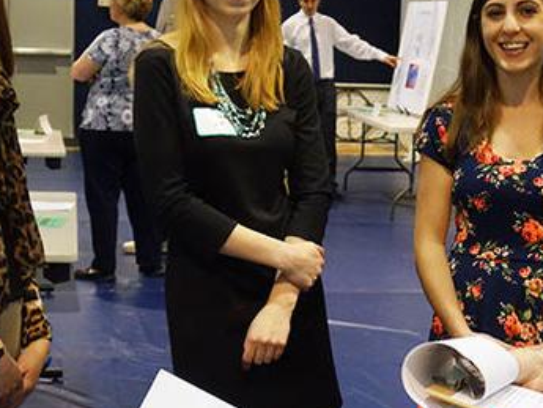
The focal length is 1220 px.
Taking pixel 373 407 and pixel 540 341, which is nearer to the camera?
pixel 540 341

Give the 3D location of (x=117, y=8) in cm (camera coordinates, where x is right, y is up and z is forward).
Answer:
(-75, 95, 609)

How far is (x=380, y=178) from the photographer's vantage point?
1096 centimetres

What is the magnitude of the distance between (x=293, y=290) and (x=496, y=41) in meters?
0.64

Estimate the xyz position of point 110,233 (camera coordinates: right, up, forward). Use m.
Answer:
(-0.81, -0.15, 6.30)

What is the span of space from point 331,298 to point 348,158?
254 inches

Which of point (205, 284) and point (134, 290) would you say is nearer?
point (205, 284)

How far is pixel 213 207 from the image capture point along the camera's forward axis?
239 cm

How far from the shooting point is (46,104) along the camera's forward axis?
41.7ft

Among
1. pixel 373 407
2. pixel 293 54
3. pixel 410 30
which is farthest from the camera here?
pixel 410 30

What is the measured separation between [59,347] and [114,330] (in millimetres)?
352

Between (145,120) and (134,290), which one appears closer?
(145,120)

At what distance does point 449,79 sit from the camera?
11566 mm

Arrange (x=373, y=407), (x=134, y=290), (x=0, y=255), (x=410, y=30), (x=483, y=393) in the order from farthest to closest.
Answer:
(x=410, y=30), (x=134, y=290), (x=373, y=407), (x=0, y=255), (x=483, y=393)

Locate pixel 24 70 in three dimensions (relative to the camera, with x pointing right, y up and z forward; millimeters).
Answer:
(-2468, 1341, 12607)

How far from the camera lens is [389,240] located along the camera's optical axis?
7788mm

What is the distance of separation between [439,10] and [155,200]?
7.30 meters

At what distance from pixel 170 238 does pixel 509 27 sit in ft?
2.57

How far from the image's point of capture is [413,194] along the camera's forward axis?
9.58 meters

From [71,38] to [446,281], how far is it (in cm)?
1064

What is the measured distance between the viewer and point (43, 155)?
17.9ft

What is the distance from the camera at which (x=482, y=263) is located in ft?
7.81

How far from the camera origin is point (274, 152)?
2.39 m
